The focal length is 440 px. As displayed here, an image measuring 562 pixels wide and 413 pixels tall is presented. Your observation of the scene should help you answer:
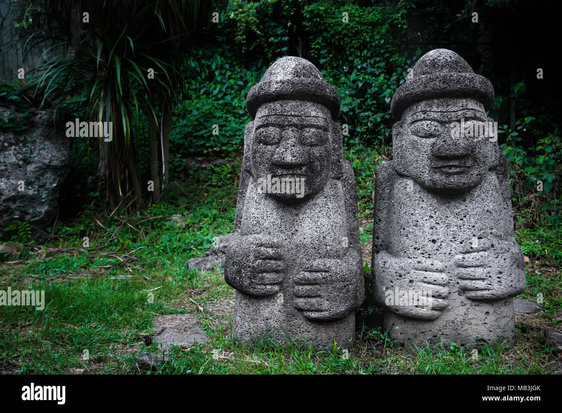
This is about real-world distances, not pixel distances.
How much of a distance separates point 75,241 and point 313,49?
512 centimetres

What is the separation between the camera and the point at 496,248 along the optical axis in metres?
2.71

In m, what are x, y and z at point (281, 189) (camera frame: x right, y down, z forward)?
(0.00, -0.11, 2.70)

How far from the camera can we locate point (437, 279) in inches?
107

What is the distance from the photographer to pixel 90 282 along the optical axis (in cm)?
444

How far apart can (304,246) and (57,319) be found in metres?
2.18

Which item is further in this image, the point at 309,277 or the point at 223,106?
the point at 223,106

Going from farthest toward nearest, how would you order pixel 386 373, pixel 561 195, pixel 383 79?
pixel 383 79, pixel 561 195, pixel 386 373

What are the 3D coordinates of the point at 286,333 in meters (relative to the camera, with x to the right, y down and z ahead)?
(0.04, 0.79, 2.73)

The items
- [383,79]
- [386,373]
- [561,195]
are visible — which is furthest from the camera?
[383,79]

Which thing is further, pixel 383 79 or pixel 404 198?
pixel 383 79

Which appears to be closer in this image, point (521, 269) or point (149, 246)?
point (521, 269)

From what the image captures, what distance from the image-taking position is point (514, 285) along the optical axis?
270 centimetres

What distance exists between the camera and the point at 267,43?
8.26 metres

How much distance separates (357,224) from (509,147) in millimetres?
3372

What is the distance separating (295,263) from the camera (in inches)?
107

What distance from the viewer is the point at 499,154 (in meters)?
2.86

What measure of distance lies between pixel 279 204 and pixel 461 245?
116 cm

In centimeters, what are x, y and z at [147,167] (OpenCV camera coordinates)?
(-210, -61, 689)

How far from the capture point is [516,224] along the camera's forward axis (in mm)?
5277

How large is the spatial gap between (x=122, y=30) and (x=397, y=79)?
4.13 meters

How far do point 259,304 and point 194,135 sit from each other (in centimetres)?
530

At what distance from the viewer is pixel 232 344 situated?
291cm
